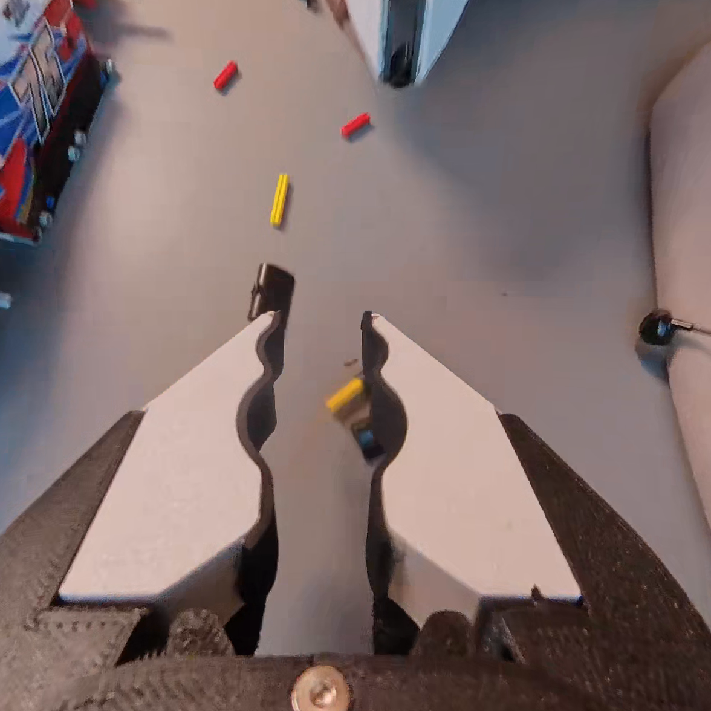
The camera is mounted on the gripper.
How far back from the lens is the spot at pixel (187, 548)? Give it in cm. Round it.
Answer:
7
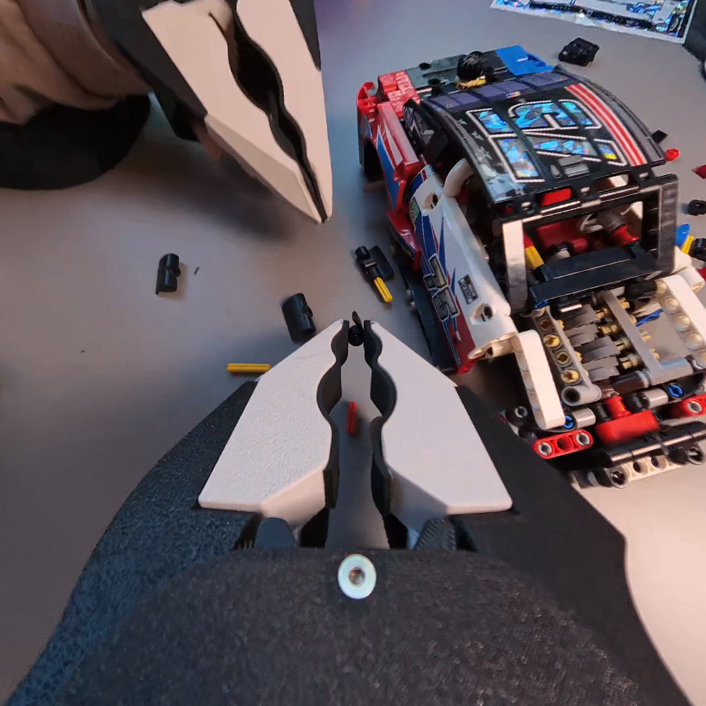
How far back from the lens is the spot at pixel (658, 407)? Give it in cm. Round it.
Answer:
14
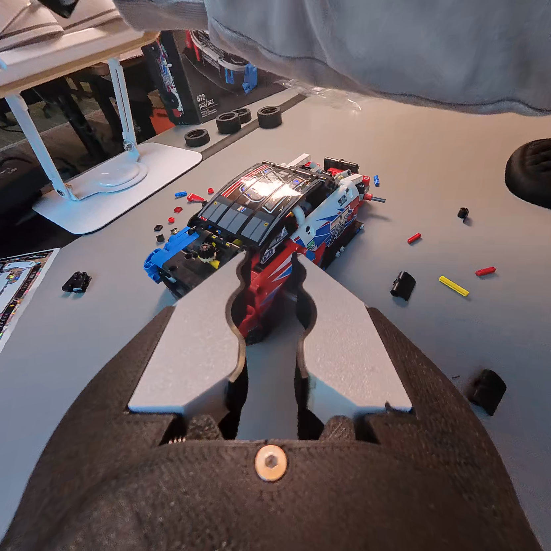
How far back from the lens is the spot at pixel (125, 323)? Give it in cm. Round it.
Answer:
24
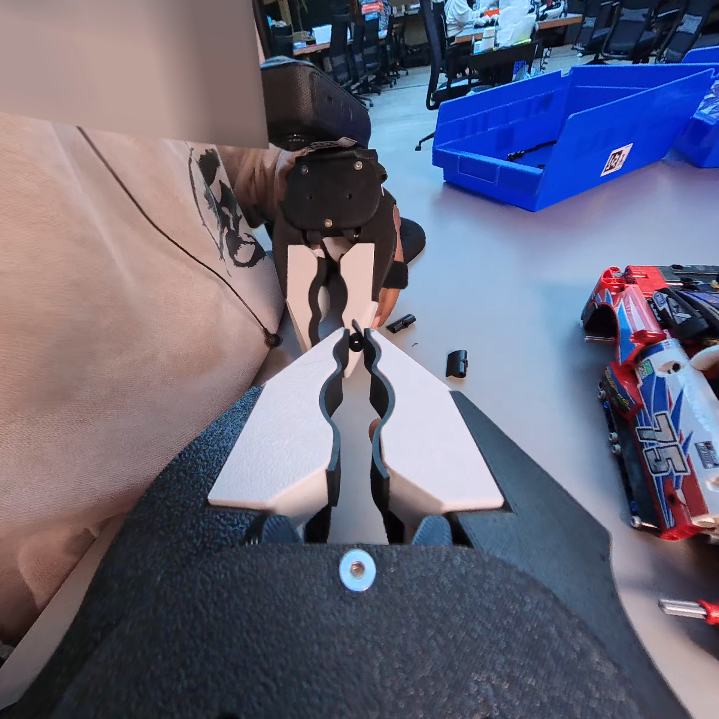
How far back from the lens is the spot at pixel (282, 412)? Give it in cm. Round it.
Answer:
9
